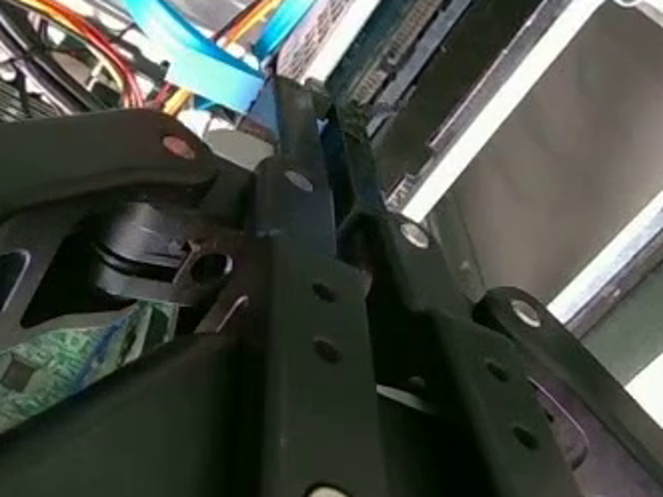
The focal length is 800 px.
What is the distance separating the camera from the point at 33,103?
1.034ft

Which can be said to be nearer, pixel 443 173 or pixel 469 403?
pixel 469 403

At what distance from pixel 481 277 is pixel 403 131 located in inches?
4.38

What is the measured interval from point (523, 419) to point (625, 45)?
0.696ft

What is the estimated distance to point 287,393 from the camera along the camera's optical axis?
7.5 centimetres

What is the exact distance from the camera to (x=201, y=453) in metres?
0.074

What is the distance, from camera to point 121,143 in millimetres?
105

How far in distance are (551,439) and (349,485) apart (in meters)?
0.029

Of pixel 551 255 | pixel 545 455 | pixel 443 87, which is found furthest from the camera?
pixel 551 255

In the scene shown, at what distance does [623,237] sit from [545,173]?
94 mm

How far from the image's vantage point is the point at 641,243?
0.191 metres

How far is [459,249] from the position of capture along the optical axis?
312 mm

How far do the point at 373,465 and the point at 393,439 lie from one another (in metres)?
0.017

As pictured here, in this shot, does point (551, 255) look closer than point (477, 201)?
Yes

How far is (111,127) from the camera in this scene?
0.349 ft

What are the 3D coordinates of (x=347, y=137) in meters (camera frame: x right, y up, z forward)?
(0.003, 0.021, 0.148)

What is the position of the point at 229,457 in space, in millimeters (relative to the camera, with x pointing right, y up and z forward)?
(-10, -19, 74)

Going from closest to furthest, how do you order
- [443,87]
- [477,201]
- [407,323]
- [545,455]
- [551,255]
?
[545,455]
[407,323]
[443,87]
[551,255]
[477,201]

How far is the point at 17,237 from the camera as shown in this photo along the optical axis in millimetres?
87

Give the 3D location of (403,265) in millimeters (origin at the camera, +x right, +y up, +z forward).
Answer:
(10, -2, 116)

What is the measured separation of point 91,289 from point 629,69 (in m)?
0.204

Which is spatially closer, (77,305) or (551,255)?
(77,305)

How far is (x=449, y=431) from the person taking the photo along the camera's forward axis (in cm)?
9.0
